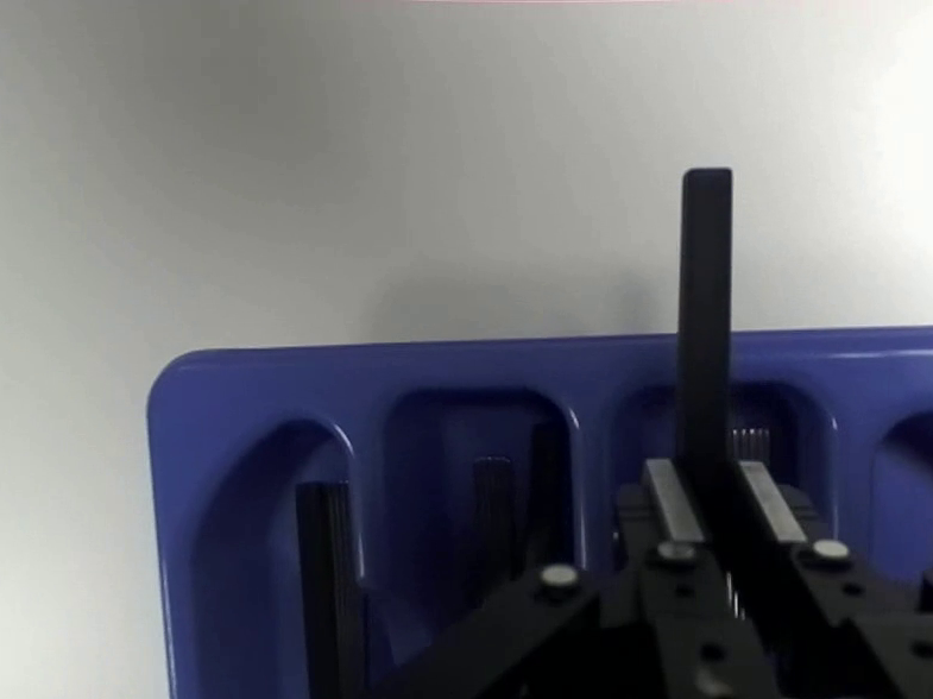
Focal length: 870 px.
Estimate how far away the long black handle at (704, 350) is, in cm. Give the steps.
Actual span ≈ 6.2 cm
Edge pixels: (704, 486), (705, 168)
Span in the image = sqrt((705 - 704)^2 + (486 - 168)^2) = 318 px
Depth = focal length * actual span / span in the image = 870 * 6.2 / 318 = 17.0 cm
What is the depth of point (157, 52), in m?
0.305
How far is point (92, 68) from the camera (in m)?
0.311
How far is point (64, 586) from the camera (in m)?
0.337
